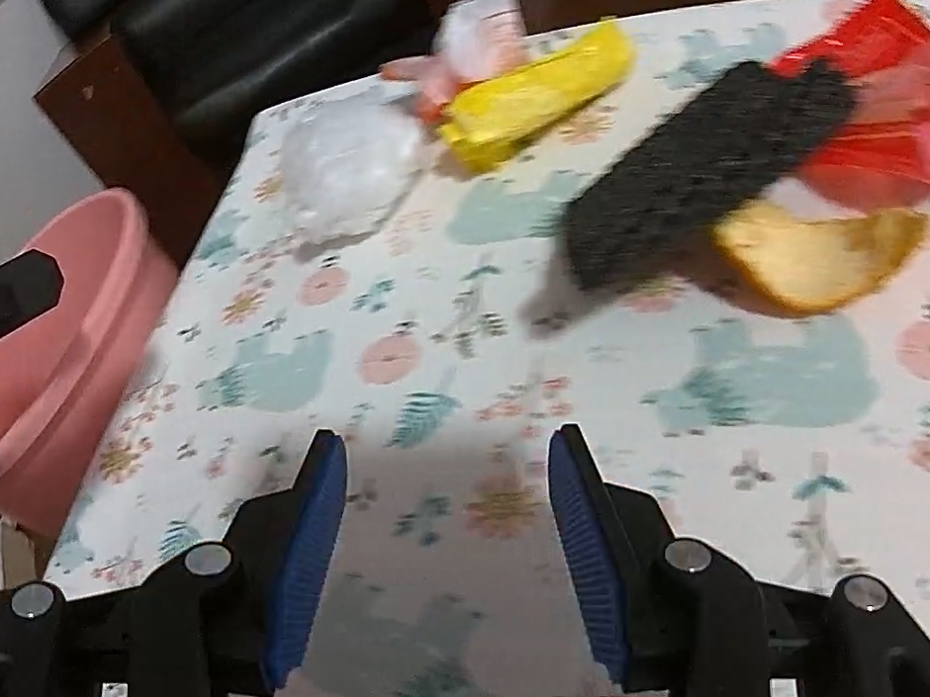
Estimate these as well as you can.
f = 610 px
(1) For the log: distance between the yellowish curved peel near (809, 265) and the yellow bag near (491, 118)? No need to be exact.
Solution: 0.13 m.
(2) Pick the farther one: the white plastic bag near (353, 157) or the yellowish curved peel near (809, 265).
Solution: The white plastic bag.
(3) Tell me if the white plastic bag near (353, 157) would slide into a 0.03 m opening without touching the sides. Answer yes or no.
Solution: No.
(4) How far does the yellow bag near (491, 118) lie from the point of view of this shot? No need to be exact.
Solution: 0.24 m.
